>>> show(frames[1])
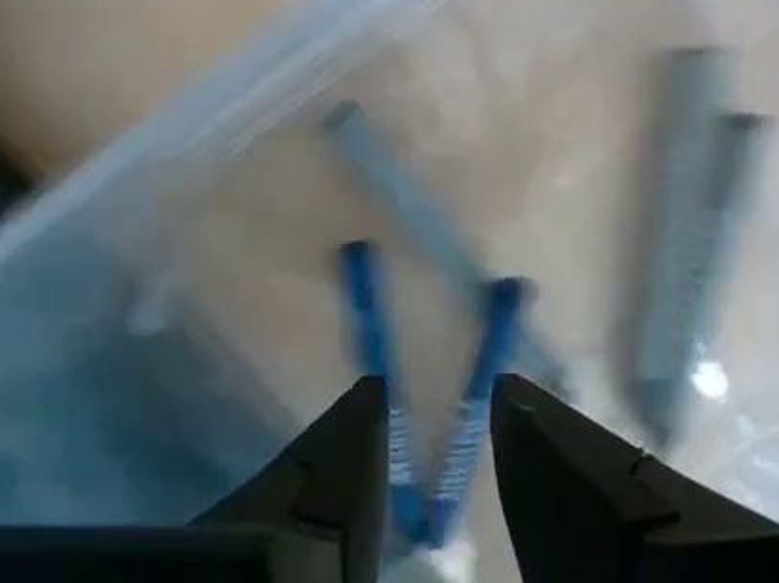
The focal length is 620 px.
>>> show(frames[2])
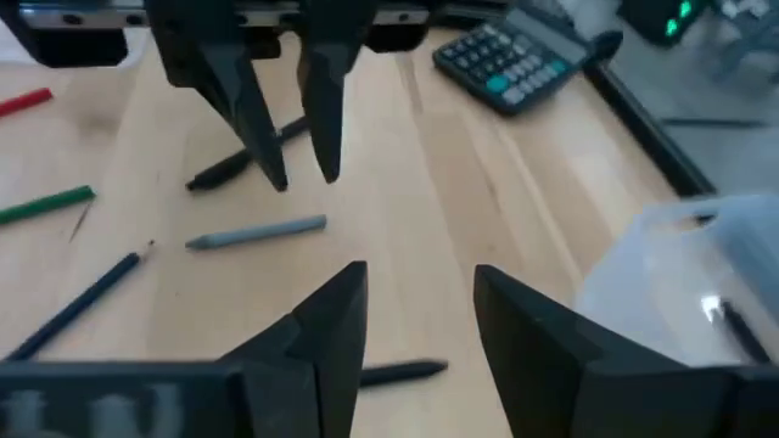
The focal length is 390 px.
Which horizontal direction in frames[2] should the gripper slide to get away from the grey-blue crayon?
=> Right.
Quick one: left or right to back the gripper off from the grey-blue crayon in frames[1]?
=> Left.
